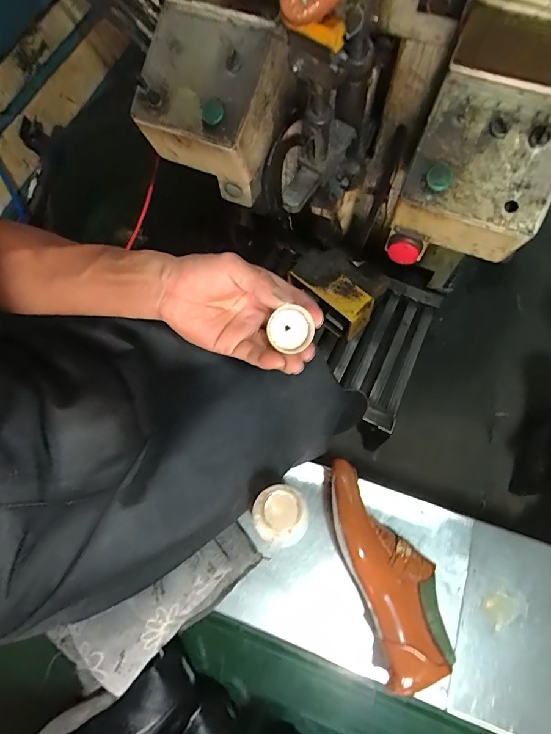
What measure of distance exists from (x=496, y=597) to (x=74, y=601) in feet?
1.662

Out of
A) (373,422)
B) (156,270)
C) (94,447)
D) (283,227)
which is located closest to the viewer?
(156,270)

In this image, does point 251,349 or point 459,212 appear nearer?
point 251,349

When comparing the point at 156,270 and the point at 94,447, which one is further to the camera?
the point at 94,447

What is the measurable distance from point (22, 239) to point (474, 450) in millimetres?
1424

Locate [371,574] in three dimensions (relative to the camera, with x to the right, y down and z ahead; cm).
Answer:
(11.1, 23.9, 46.1)

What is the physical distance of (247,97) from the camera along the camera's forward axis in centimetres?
71.5

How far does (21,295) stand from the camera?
40.1 cm

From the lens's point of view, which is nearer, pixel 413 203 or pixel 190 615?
pixel 190 615

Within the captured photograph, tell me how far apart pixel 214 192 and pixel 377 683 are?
119.8 cm

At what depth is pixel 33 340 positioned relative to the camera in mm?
450

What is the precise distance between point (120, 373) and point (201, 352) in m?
0.103

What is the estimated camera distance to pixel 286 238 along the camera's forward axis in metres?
1.281

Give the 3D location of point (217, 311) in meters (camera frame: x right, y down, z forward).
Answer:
(-0.056, -0.053, 0.381)

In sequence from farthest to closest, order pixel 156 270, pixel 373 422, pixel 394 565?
pixel 373 422 → pixel 394 565 → pixel 156 270

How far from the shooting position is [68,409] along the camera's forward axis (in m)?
0.412

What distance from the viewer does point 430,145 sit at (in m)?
0.694

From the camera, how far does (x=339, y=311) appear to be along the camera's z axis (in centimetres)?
102.5

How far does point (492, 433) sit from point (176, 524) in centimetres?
127.4

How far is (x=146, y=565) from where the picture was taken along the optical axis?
0.426 m

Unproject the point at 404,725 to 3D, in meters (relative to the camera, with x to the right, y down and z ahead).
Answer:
(0.159, 0.442, 0.494)

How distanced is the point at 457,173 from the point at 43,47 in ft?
2.978

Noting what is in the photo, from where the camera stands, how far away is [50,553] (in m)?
0.378
